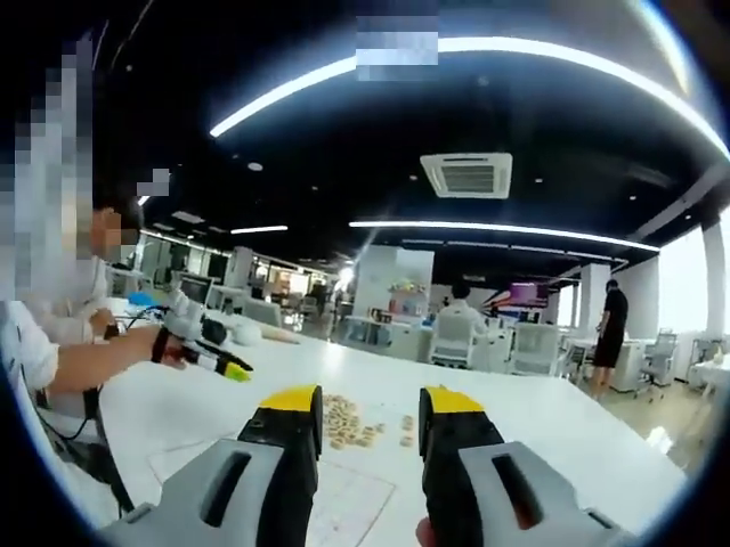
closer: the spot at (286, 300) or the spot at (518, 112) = the spot at (518, 112)
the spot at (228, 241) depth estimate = 5.05 m
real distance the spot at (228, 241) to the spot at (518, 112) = 6.03 m
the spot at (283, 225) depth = 4.89 m
